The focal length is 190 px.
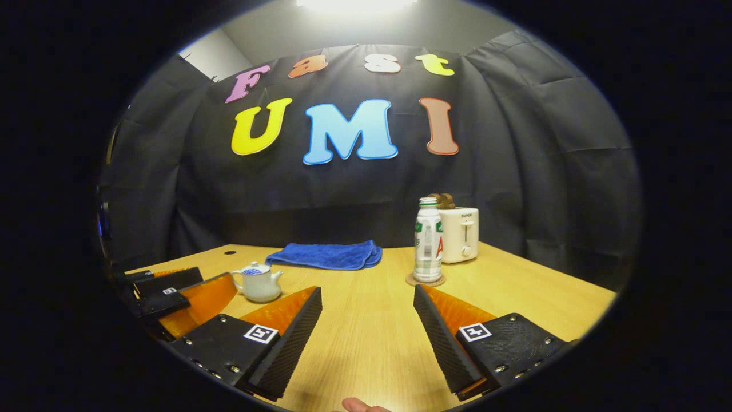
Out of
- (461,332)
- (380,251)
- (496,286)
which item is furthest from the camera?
(380,251)

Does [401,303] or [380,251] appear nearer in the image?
[401,303]

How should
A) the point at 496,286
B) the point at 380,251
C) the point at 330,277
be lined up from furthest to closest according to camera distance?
the point at 380,251
the point at 330,277
the point at 496,286

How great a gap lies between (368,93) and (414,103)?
205 mm

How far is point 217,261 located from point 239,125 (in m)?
0.688

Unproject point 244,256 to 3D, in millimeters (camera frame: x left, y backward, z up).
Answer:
(445, -530, -190)

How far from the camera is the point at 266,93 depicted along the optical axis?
0.635 meters

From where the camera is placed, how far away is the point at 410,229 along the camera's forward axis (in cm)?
67.7

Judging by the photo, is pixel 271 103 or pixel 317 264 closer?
pixel 317 264

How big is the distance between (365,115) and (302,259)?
62.8cm

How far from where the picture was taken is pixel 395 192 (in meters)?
0.656

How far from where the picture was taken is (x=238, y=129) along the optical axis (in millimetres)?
620

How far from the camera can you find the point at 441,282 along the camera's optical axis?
357 millimetres

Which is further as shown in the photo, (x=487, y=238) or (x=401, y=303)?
(x=487, y=238)

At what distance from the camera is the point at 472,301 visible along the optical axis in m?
0.254

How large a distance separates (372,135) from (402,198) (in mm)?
290

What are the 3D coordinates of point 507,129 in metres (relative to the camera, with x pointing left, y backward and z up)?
(-0.697, -0.620, 0.457)

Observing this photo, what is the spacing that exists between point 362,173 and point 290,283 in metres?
0.472

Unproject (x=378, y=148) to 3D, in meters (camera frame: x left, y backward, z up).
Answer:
(-0.039, -0.636, 0.259)

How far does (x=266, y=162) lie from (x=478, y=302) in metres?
0.835

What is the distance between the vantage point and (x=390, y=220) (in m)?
0.668

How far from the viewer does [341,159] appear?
63.8cm

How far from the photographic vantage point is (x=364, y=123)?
2.068 ft
